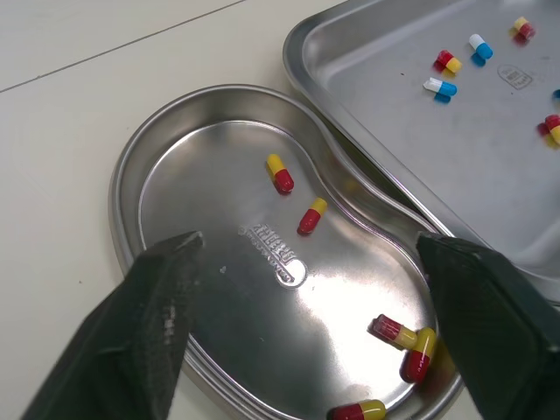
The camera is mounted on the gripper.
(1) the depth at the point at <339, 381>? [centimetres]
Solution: That's 14 cm.
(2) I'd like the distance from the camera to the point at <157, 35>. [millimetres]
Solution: It's roughly 233 mm from the lens.
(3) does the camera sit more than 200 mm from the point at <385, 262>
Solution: no
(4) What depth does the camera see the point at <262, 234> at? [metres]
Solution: Somewhere near 0.17 m.
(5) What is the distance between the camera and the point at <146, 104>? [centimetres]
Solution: 20 cm, roughly.
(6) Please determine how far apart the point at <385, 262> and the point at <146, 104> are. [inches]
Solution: Around 6 in, point to point.
